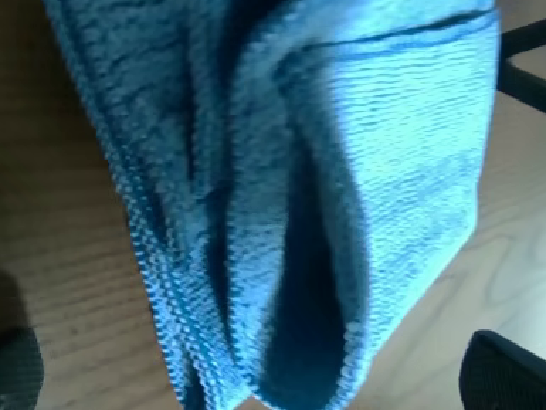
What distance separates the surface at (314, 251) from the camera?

113mm

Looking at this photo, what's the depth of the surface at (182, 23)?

88mm

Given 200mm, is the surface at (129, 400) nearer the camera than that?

yes

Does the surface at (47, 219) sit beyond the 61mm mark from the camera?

yes

